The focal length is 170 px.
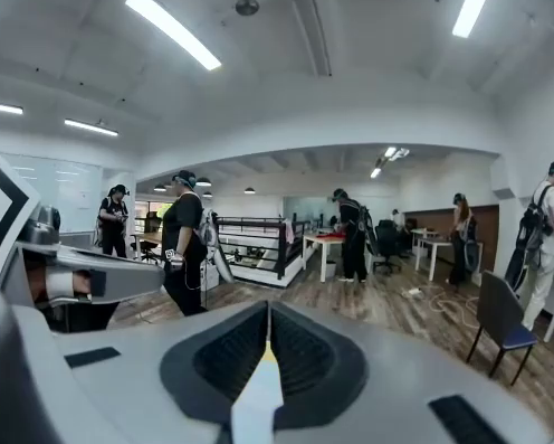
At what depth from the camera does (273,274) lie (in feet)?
9.44

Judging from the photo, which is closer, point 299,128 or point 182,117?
point 299,128

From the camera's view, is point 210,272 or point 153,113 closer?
point 210,272

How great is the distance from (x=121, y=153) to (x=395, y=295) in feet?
23.73

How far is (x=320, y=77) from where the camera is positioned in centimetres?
227.7

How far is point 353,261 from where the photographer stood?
9.205ft

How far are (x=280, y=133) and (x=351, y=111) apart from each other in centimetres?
116.4

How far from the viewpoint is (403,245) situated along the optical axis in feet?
18.05

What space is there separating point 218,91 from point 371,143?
309.5 centimetres

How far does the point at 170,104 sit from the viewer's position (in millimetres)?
3045

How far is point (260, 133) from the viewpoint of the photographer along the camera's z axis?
2692 millimetres

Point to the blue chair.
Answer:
[500, 320]

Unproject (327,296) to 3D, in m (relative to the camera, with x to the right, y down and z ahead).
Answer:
(0.744, 1.092, 2.300)

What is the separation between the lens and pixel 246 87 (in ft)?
9.12

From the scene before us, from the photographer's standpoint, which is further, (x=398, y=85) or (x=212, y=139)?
(x=212, y=139)

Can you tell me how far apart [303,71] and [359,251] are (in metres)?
3.30

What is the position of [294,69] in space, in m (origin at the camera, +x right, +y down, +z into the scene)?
(0.325, -2.645, 2.322)

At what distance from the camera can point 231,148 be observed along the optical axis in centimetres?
289.6
